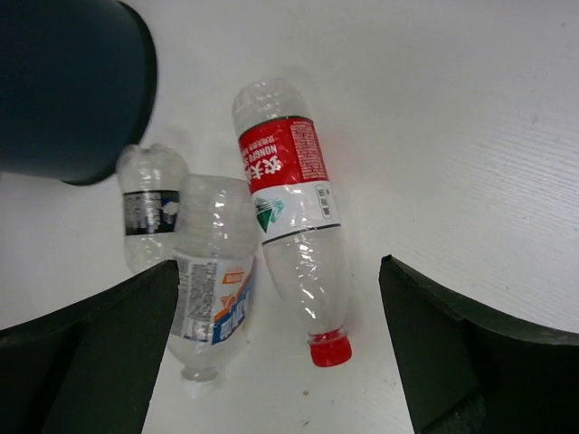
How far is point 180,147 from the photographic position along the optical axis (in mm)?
381

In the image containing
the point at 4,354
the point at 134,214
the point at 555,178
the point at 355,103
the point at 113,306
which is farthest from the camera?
the point at 134,214

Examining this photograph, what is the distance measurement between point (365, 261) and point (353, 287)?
0.024 meters

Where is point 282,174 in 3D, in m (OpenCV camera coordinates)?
(-0.006, -0.034, 0.267)

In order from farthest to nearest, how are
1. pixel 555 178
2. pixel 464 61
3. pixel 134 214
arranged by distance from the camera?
pixel 134 214
pixel 464 61
pixel 555 178

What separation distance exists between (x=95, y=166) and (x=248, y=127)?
221 millimetres

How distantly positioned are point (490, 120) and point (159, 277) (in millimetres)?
255

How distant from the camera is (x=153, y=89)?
0.395 meters

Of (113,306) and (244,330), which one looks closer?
(113,306)

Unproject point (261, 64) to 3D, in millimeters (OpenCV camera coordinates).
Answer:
(-29, -150, 344)

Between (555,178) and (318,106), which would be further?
(318,106)

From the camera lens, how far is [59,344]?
2.87 inches

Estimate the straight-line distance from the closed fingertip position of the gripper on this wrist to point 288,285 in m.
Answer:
0.130

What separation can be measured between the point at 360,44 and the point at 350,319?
23.4 centimetres

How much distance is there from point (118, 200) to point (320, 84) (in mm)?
269

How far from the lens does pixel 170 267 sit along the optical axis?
139 millimetres

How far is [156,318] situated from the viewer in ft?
0.404

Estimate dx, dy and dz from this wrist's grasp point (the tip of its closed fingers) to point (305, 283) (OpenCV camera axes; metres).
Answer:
(0.016, 0.029, 0.121)

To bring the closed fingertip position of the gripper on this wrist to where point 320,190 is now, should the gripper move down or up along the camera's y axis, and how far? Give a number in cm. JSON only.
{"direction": "up", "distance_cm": 4.1}

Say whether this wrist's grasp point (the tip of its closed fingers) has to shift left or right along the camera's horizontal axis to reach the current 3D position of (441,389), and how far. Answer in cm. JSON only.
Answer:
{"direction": "right", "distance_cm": 4.2}

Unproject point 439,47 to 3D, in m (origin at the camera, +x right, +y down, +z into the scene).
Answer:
(0.116, -0.135, 0.278)

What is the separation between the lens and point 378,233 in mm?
294

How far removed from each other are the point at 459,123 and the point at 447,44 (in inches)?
2.49

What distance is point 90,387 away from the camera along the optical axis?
84 mm

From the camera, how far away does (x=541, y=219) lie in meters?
0.248

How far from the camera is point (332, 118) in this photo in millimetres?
313
